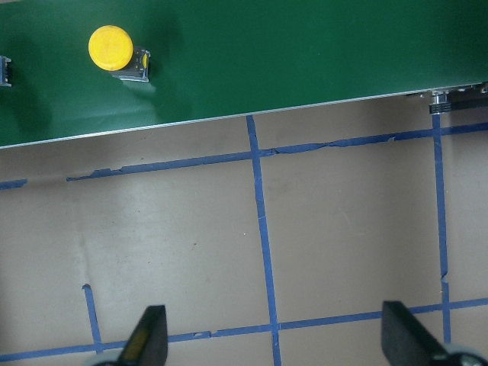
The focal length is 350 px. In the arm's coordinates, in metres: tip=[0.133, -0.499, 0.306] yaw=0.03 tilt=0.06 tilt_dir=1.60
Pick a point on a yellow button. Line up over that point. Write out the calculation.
Yellow button: at (110, 49)
Where the gripper would land: (255, 215)
Offset right in the image ≈ -0.133 m
Offset up in the image ≈ 0.176 m
Image right, in the arm's axes = (cos(yaw), sin(yaw)) = (cos(0.03), sin(0.03)) = (1.000, 0.030)
Image up, in the arm's axes = (-sin(yaw), cos(yaw)) = (-0.030, 1.000)
Move = offset right · image right + offset up · image up = -0.133 · (1.000, 0.030) + 0.176 · (-0.030, 1.000) = (-0.138, 0.172) m
Target = tip + move = (0.133, -0.499) + (-0.138, 0.172) = (-0.005, -0.327) m
Length of the move = √((-0.138)² + 0.172²) = 0.221 m
Lined up to begin with (within 0.02 m)? 0.221 ≥ 0.02, so no
